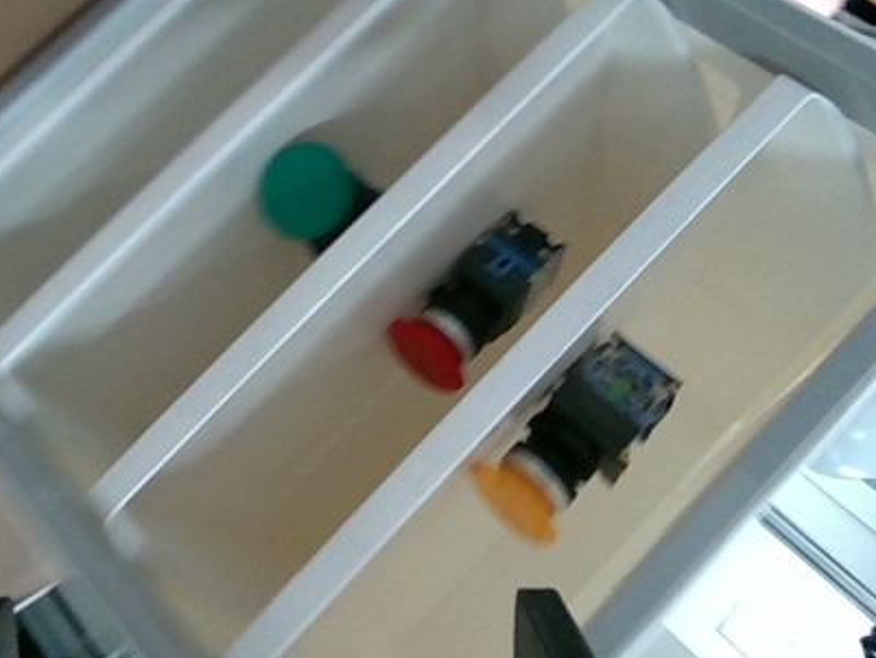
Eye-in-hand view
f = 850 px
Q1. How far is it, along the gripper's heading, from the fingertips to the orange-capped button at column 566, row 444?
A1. About 0.152 m.

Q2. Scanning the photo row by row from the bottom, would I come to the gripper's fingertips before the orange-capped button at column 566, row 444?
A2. Yes.

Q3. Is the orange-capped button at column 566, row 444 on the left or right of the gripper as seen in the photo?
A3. Right.

